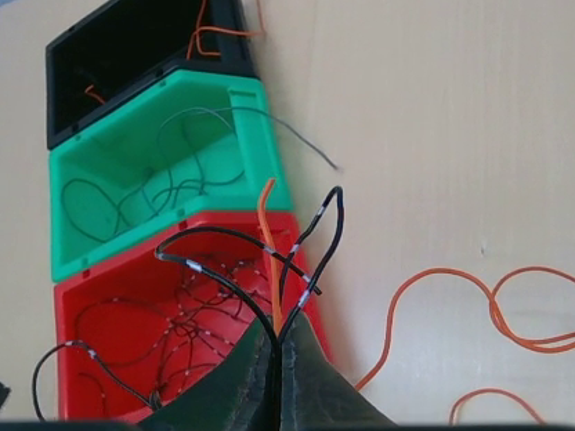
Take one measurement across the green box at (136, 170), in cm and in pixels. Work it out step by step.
Actual size ≈ 18.0 cm
Opposite edges: (52, 197), (272, 128)
Size in the image = √((272 - 52)² + (197 - 128)²) = 231 px
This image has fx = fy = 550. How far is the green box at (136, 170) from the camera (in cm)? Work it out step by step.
Distance from the camera = focal length · actual size / size in the image = 550 · 18.0 / 231 = 42.9 cm
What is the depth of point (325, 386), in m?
0.09
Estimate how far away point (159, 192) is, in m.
0.48
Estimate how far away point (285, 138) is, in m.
0.44
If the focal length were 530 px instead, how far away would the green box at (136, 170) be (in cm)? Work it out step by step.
Distance from the camera = focal length · actual size / size in the image = 530 · 18.0 / 231 = 41.3 cm
